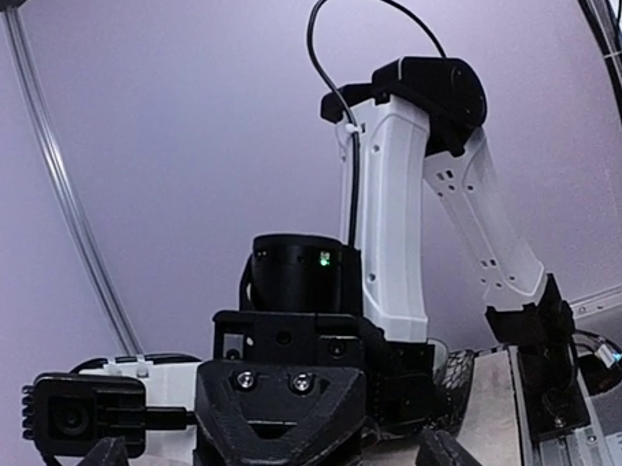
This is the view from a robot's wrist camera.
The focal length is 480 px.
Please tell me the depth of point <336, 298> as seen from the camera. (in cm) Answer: approximately 28.5 centimeters
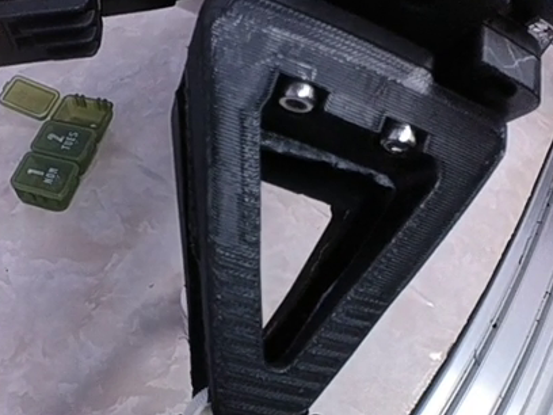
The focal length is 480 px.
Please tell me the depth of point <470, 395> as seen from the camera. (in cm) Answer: approximately 25.7 centimeters
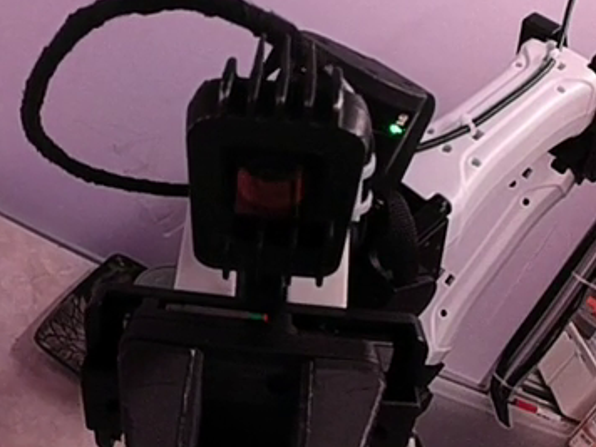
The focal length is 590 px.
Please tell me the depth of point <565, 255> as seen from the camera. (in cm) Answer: approximately 70.0 centimeters
